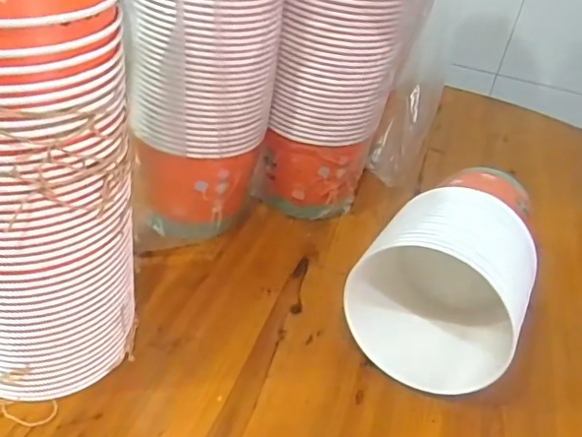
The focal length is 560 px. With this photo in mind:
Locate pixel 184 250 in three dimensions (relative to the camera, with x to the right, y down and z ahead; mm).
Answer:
(-135, 40, 706)

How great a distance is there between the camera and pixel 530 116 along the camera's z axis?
3.820ft

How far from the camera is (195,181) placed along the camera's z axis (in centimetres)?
66.2

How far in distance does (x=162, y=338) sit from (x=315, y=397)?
0.561 feet

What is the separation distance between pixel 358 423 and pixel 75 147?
360 millimetres

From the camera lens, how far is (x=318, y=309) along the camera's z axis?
2.159ft

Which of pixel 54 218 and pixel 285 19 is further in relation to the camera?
pixel 285 19

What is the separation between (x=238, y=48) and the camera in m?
0.570

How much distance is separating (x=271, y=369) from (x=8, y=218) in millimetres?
304

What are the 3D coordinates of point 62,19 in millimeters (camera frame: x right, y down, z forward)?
(-141, -123, 340)

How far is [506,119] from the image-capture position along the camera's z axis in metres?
1.144

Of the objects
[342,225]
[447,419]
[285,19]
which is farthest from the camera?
[342,225]

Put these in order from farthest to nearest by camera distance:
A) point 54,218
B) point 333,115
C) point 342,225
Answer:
point 342,225 → point 333,115 → point 54,218

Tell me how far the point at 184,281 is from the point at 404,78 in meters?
0.457

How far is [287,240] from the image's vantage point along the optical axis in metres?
0.750

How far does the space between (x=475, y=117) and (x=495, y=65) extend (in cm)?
26.1

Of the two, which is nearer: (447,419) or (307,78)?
(447,419)

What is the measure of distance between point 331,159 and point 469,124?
49.6 centimetres

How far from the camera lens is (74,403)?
20.31 inches

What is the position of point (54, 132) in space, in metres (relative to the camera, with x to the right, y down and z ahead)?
(-0.158, -0.058, 0.370)

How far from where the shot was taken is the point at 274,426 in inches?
20.71

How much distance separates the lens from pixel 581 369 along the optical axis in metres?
0.619
